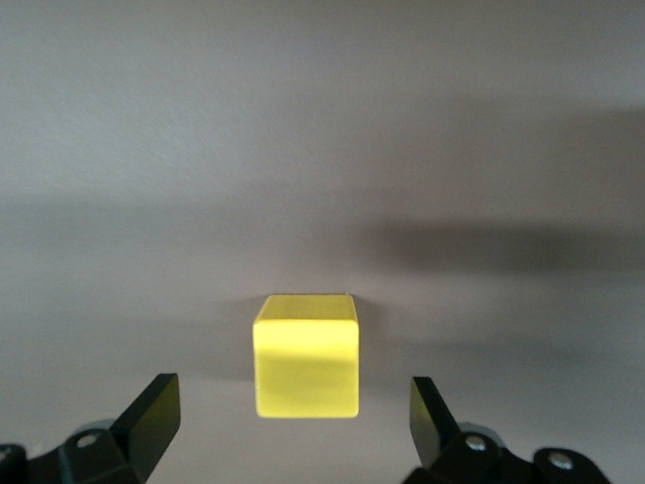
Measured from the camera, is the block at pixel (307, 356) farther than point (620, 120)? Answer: no
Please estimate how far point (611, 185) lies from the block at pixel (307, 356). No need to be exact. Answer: ~20 cm
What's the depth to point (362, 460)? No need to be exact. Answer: ~24 cm
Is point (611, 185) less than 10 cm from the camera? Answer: no
